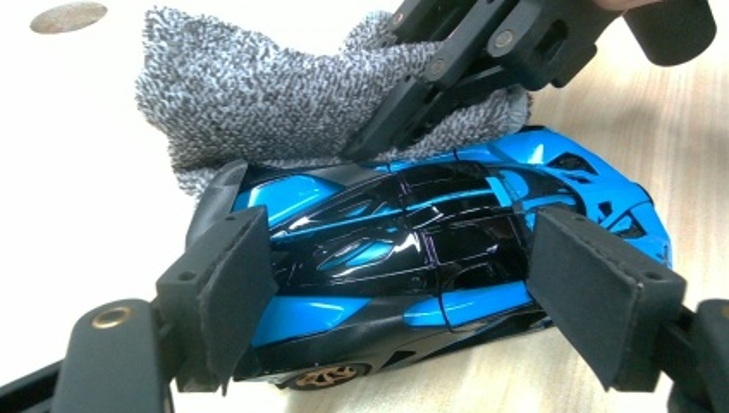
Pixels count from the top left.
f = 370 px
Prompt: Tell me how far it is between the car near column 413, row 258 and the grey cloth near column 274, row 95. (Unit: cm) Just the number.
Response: 6.8

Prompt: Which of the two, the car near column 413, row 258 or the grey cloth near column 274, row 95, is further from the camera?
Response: grey cloth

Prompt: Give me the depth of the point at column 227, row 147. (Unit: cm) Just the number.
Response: 11.0

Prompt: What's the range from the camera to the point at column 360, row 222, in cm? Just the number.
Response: 9.6

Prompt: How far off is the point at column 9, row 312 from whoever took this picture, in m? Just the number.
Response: 0.127

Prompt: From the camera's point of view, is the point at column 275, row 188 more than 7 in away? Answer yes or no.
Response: No.

